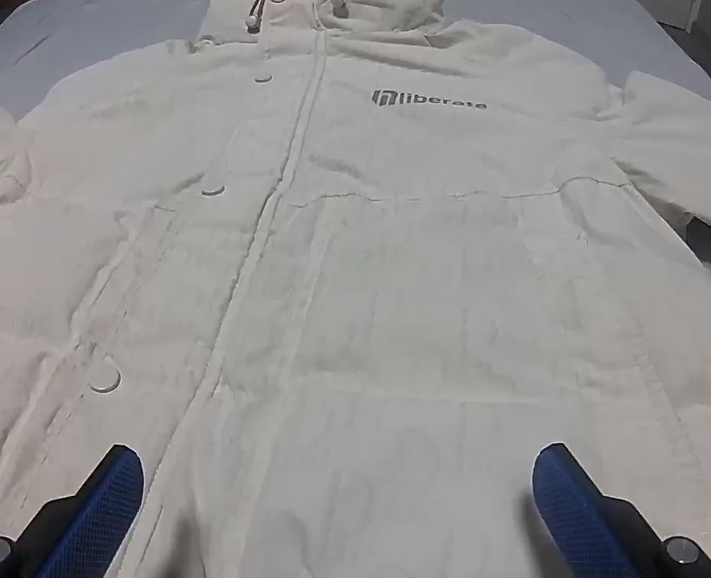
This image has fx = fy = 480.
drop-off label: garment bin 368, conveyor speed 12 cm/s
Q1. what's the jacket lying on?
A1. a pale bluish-grey surface

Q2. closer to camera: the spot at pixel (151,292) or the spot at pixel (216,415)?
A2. spot at pixel (216,415)

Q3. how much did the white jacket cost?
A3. The photo can't tell me what the jacket cost.

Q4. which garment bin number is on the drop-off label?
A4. The label says garment bin 368.

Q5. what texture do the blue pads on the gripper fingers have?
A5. a fine grid or mesh

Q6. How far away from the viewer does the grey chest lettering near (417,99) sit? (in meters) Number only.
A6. 0.328

